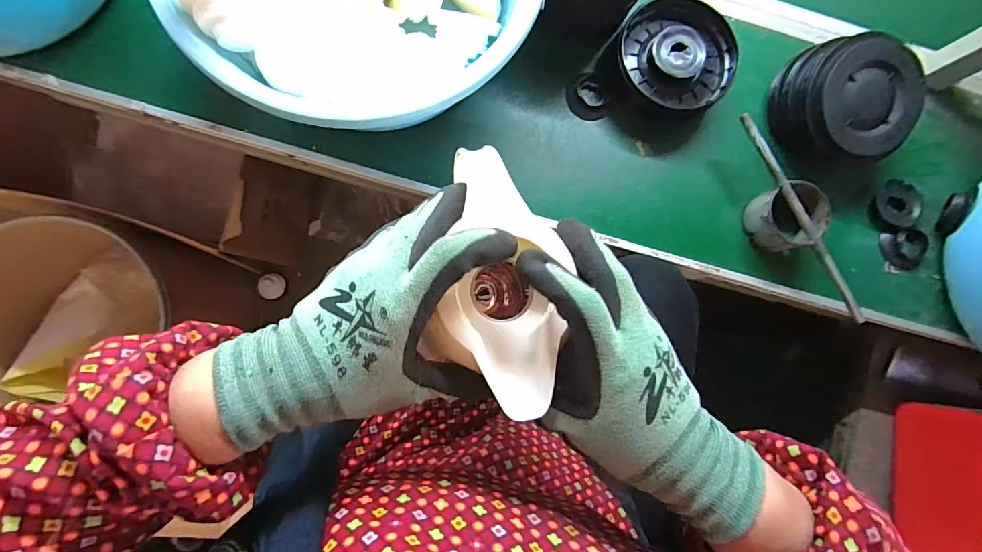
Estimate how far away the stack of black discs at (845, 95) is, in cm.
56.6
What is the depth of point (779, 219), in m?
0.53
